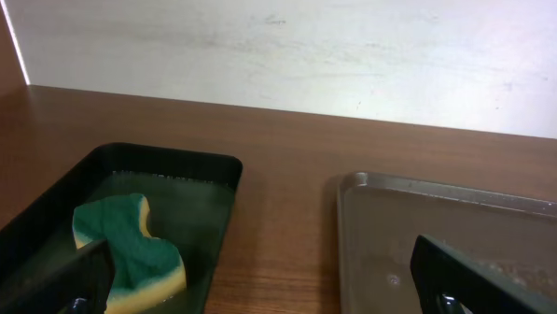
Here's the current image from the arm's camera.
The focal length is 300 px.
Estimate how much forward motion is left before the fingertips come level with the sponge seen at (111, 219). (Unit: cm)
About 15.6 cm, forward only.
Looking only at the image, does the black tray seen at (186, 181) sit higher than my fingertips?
Yes.
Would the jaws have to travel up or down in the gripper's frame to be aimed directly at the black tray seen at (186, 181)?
The gripper should go down.
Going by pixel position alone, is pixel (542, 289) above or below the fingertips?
Pixel (542, 289) appears below the fingertips in the picture.
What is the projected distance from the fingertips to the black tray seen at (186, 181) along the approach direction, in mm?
Roughly 265 mm ahead of the tips.
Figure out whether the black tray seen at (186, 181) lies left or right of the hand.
Should be left.
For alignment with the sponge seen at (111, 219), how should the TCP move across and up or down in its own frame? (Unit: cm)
It's 14.6 cm to the left and 11.6 cm down in the gripper's frame.
